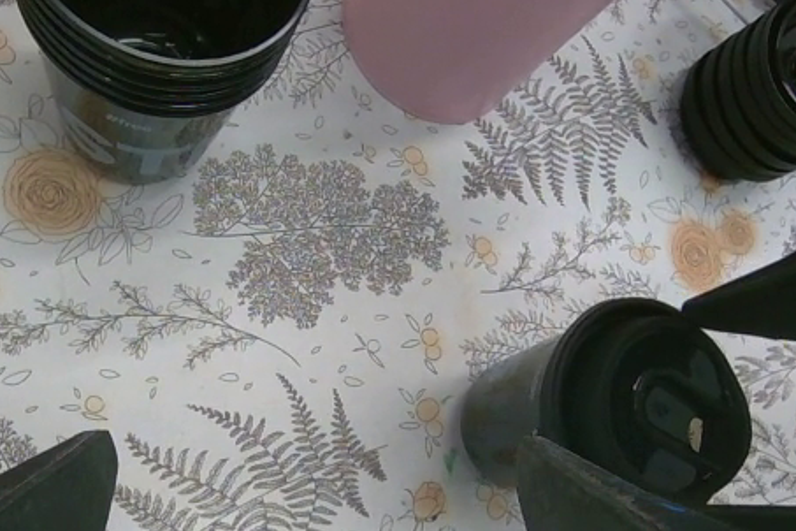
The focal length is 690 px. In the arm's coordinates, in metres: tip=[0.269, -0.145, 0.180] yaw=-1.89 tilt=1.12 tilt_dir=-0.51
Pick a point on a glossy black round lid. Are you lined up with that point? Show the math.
Glossy black round lid: at (656, 405)
Where the gripper would land if lowered straight down: (183, 482)
Error right in the picture ≈ 0.152 m
Error up in the picture ≈ 0.026 m
Picture right, in the arm's axes = (cos(yaw), sin(yaw)) = (cos(-1.89), sin(-1.89)) = (-0.314, -0.949)
Picture up, in the arm's axes = (-sin(yaw), cos(yaw)) = (0.949, -0.314)
Move = error right · picture right + error up · picture up = 0.152 · (-0.314, -0.949) + 0.026 · (0.949, -0.314) = (-0.023, -0.152) m
New position = tip + move = (0.269, -0.145) + (-0.023, -0.152) = (0.246, -0.297) m
Length of the move = √((-0.023)² + (-0.152)²) = 0.154 m
Lined up (within 0.02 m)? 0.154 ≥ 0.02, so no
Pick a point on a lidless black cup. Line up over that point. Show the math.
Lidless black cup: at (160, 36)
Where the gripper would land if lowered straight down: (183, 482)
Error right in the picture ≈ -0.024 m
Error up in the picture ≈ 0.185 m
Picture right, in the arm's axes = (cos(yaw), sin(yaw)) = (cos(-1.89), sin(-1.89)) = (-0.314, -0.949)
Picture up, in the arm's axes = (-sin(yaw), cos(yaw)) = (0.949, -0.314)
Move = error right · picture right + error up · picture up = -0.024 · (-0.314, -0.949) + 0.185 · (0.949, -0.314) = (0.183, -0.035) m
New position = tip + move = (0.269, -0.145) + (0.183, -0.035) = (0.452, -0.180) m
Length of the move = √(0.183² + (-0.035)²) = 0.186 m
Lined up to begin with (within 0.02 m)? 0.186 ≥ 0.02, so no
